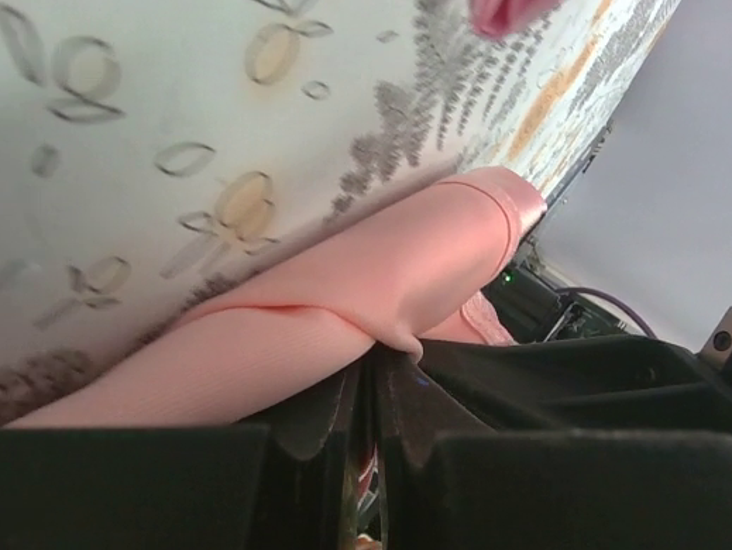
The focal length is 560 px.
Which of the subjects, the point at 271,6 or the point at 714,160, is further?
the point at 714,160

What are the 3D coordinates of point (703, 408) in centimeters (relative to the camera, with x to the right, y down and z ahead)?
(8.8, 3.5, 14.3)

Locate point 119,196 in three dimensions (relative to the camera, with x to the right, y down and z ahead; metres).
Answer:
(-0.029, -0.009, 0.064)

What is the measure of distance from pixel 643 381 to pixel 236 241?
128 mm

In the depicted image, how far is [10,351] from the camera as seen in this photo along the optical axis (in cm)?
6.5

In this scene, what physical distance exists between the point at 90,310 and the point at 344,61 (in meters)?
0.053

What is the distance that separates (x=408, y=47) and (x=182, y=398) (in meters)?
0.073

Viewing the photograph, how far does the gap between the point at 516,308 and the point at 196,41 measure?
0.496 metres

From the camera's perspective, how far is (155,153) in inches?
2.56

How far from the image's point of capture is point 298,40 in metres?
0.074

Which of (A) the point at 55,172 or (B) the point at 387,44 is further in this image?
(B) the point at 387,44

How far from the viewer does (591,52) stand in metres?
0.271

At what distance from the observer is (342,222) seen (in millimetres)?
127

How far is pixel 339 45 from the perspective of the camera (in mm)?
83

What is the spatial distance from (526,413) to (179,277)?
8.4cm

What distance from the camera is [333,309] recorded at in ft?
0.338

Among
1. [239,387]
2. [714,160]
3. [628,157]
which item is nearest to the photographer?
[239,387]

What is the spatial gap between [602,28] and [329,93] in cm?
22.3

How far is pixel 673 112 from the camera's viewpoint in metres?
0.608

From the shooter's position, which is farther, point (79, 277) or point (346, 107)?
point (346, 107)

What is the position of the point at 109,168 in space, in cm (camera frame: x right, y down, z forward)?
(-2.8, -1.2, 6.1)

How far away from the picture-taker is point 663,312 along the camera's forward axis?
31.59 inches

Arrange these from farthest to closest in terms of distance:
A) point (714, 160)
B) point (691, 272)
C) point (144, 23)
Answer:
point (691, 272)
point (714, 160)
point (144, 23)
